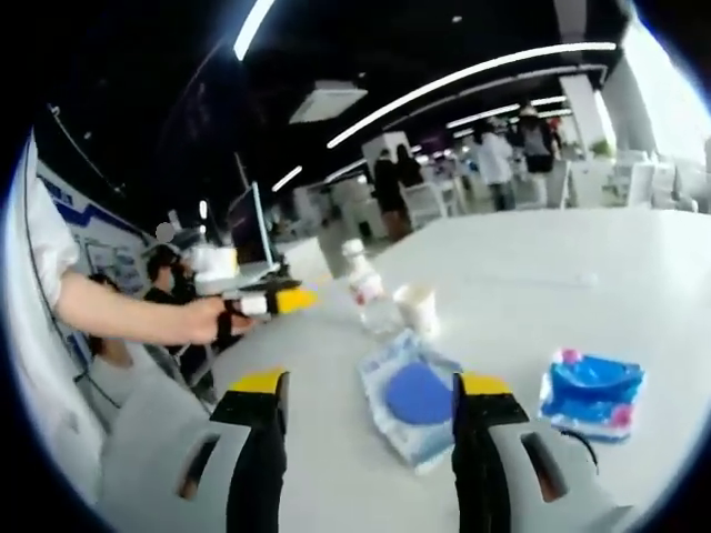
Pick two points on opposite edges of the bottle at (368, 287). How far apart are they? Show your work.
Physical size ≈ 5.7 cm
Edges: (353, 293), (383, 282)
Size in the image = √((383 − 353)² + (293 − 282)²) = 32 px
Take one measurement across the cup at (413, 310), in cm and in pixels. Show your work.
Physical size ≈ 5.4 cm
Edges: (400, 313), (434, 308)
Size in the image = √((434 − 400)² + (313 − 308)²) = 34 px
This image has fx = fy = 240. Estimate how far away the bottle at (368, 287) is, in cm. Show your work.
Distance = focal length × physical size ÷ size in the image = 240 × 5.7 ÷ 32 = 42.8 cm
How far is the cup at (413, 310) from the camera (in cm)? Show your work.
Distance = focal length × physical size ÷ size in the image = 240 × 5.4 ÷ 34 = 38.1 cm
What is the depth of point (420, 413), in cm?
23.0
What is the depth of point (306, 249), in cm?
211.0
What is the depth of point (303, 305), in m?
0.295
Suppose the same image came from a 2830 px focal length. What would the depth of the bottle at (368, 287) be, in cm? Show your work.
Distance = focal length × physical size ÷ size in the image = 2830 × 5.7 ÷ 32 = 504.1 cm
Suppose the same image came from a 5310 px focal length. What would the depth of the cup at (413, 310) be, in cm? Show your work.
Distance = focal length × physical size ÷ size in the image = 5310 × 5.4 ÷ 34 = 843.4 cm
